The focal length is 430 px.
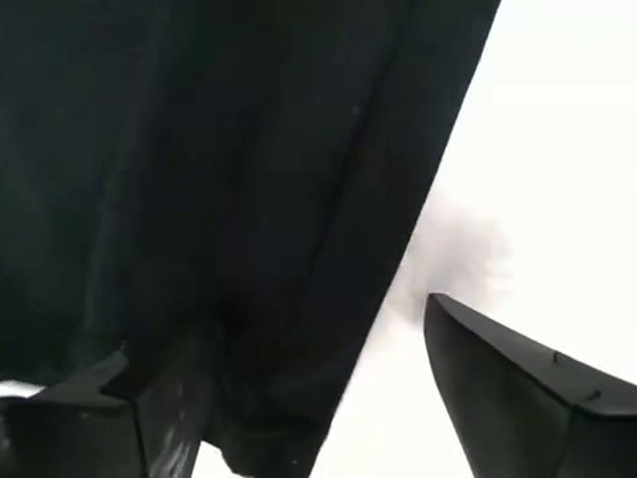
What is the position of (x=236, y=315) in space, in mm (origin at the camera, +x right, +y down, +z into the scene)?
(-22, 21, 114)

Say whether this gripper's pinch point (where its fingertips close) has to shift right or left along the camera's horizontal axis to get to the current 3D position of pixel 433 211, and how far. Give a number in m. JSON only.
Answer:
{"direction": "right", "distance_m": 0.028}

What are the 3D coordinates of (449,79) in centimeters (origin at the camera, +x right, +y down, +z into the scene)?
(2.9, -3.6, 10.0)

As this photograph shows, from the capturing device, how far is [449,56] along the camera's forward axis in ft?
0.322

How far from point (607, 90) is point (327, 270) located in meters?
0.075

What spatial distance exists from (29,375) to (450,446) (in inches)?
5.05

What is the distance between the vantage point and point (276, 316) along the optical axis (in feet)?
0.372

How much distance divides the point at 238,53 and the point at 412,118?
44mm

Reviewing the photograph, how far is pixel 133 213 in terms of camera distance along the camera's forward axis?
0.350 feet

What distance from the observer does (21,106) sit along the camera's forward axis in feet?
0.340

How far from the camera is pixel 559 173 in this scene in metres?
0.107

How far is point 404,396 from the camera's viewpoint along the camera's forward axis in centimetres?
12.6

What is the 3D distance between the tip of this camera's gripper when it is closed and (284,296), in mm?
11

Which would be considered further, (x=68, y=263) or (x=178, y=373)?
(x=68, y=263)

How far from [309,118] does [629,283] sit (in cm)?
9.1

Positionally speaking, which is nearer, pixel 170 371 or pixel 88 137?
pixel 170 371

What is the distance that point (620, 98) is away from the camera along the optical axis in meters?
0.101

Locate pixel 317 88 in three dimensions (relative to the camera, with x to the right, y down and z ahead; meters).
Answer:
(0.000, -0.035, 0.101)

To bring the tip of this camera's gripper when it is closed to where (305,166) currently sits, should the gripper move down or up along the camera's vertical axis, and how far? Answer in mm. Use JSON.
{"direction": "up", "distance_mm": 37}

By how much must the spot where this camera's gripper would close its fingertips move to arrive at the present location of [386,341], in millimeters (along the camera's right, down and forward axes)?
(18, 10, 12)

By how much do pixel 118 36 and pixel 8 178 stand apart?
0.050 metres

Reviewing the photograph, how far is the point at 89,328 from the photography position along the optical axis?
11.6 centimetres

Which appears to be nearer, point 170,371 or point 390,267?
point 170,371

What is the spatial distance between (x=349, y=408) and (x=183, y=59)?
0.105 meters

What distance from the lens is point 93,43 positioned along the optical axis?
0.099 meters
